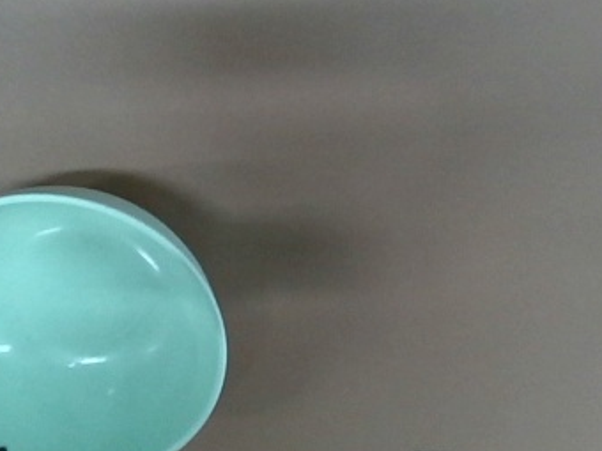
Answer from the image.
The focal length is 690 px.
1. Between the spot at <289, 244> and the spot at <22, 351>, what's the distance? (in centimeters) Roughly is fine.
13 cm
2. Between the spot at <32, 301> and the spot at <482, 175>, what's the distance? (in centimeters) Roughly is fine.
21 cm
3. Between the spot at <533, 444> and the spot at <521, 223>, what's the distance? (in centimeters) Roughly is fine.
13 cm
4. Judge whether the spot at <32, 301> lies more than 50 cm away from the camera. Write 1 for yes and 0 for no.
0
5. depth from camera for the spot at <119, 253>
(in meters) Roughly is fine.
0.30 m
